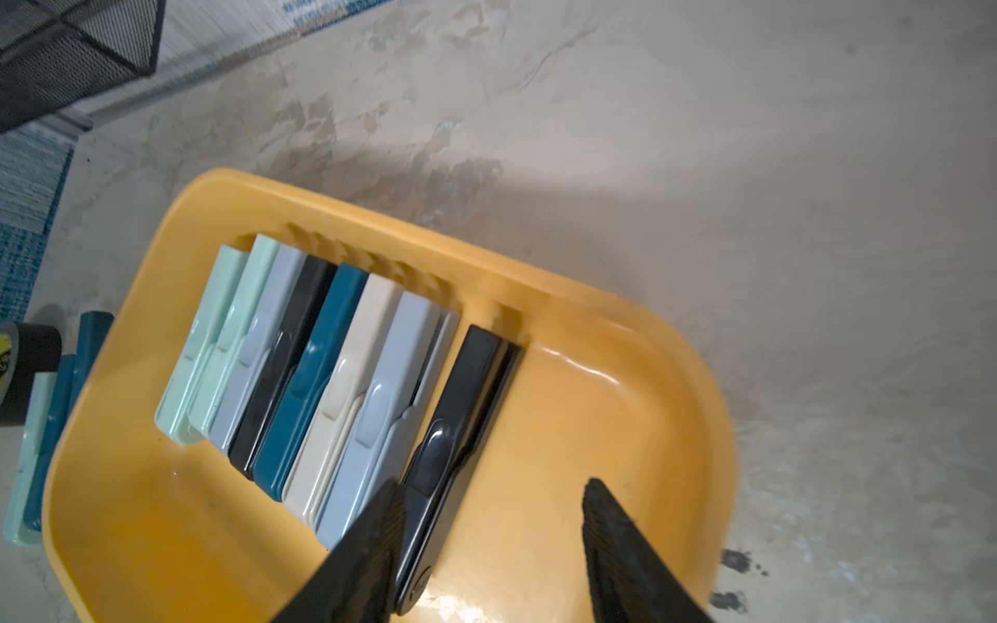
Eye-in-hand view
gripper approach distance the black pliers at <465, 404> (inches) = 3.0
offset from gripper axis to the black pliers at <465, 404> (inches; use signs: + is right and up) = -0.6, -1.3
